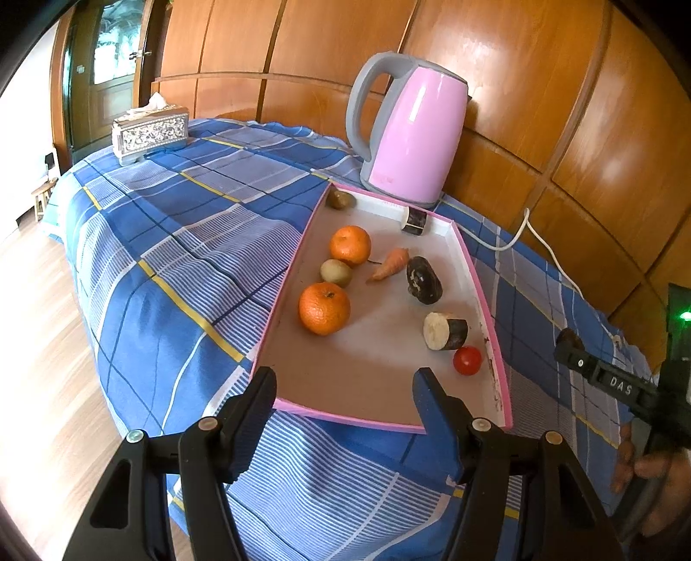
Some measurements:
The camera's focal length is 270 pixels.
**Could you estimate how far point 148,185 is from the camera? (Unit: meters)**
Maybe 0.308 meters.

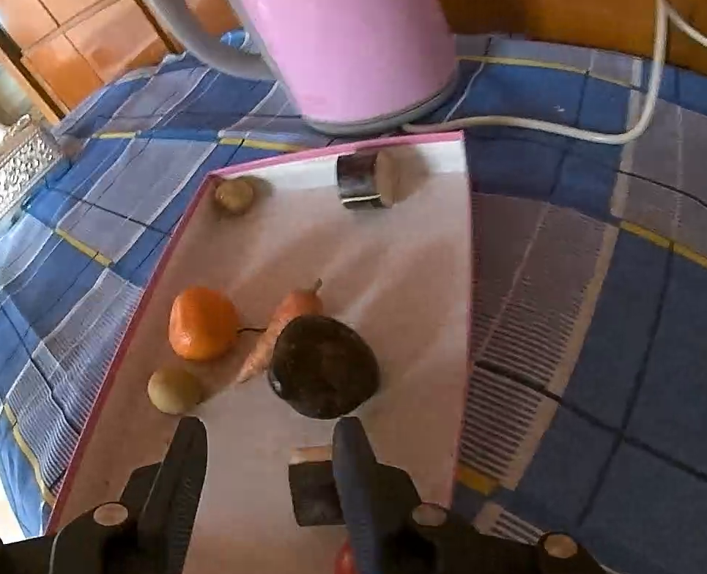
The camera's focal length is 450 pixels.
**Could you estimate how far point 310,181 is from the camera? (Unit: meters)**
Maybe 0.304 meters.

